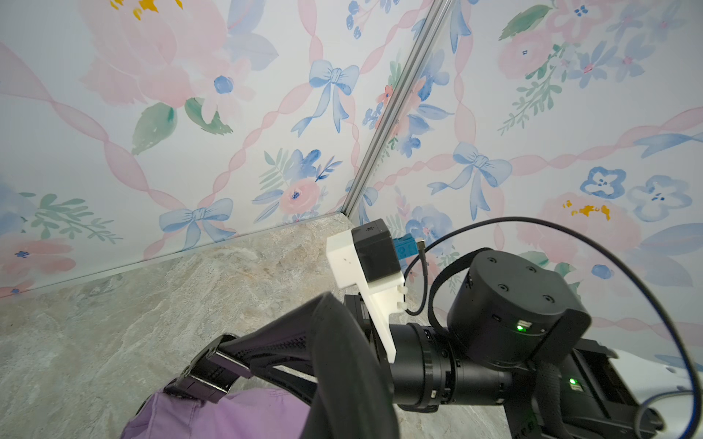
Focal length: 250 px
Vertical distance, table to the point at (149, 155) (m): 0.21
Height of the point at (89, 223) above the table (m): 0.10
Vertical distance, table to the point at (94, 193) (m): 0.15
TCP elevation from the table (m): 0.38
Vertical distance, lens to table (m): 0.47
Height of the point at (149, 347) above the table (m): 0.00
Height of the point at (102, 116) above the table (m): 0.27
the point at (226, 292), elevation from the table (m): 0.00
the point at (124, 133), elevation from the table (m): 0.24
